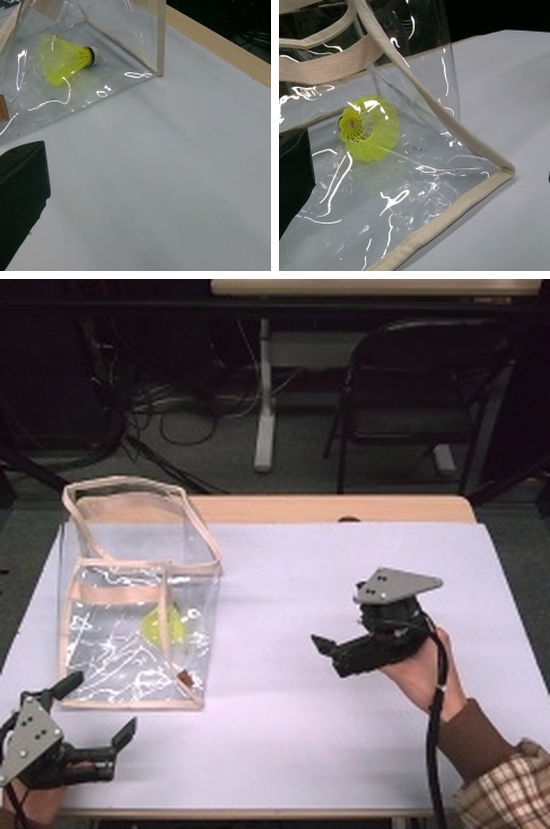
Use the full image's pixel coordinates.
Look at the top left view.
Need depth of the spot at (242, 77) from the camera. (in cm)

~37.7 cm

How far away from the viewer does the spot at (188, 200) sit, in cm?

~24.4 cm

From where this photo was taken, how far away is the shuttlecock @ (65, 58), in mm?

~328 mm

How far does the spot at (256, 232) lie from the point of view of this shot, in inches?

~8.9 in

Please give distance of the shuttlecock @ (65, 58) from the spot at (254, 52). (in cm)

~161.8 cm

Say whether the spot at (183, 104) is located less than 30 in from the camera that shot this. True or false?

true

